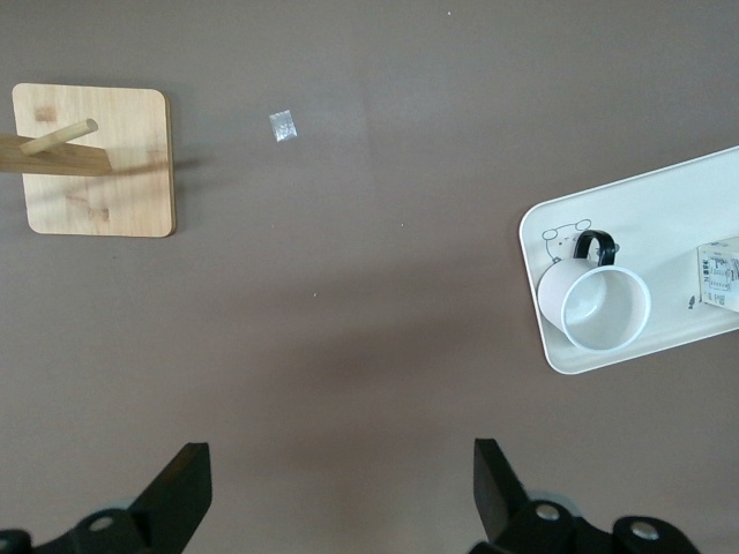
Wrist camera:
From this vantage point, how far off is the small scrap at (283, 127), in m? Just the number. 0.494
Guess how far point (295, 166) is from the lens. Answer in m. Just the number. 0.502
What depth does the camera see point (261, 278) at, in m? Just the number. 0.528
